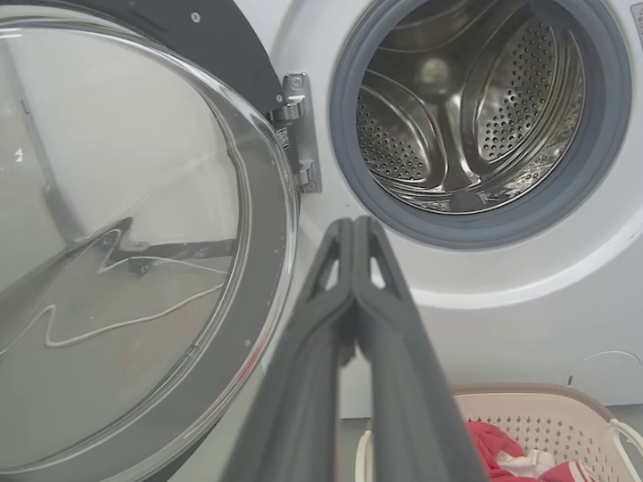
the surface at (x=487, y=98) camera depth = 79.5 cm
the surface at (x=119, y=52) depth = 27.8 cm
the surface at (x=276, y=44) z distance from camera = 45.4 cm
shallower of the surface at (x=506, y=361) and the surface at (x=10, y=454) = The surface at (x=10, y=454)
